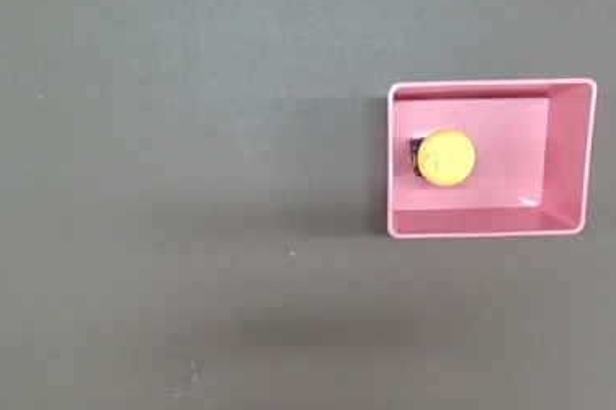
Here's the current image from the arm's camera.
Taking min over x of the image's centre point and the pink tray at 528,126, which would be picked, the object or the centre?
the centre
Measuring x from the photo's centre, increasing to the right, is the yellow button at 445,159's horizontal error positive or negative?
positive
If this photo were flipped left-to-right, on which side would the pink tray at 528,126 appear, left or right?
left
